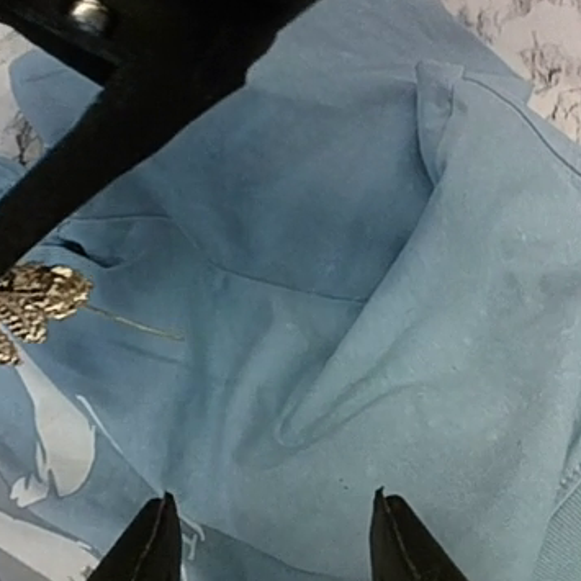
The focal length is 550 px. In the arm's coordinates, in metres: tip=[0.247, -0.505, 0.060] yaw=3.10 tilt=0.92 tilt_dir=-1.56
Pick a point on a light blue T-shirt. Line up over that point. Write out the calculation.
Light blue T-shirt: at (414, 298)
Where the gripper would land: (285, 519)
Gap right in the picture ≈ 0.035 m
Gap up in the picture ≈ 0.054 m
Picture right, in the arm's axes = (cos(yaw), sin(yaw)) = (cos(3.10), sin(3.10)) = (-0.999, 0.042)
Picture up, in the arm's axes = (-sin(yaw), cos(yaw)) = (-0.042, -0.999)
Move = gap right × picture right + gap up × picture up = 0.035 × (-0.999, 0.042) + 0.054 × (-0.042, -0.999) = (-0.037, -0.052) m
Goal = tip + move = (0.247, -0.505) + (-0.037, -0.052) = (0.210, -0.557) m
Length of the move = √((-0.037)² + (-0.052)²) = 0.064 m
Lined up already (within 0.02 m)? 0.064 ≥ 0.02, so no
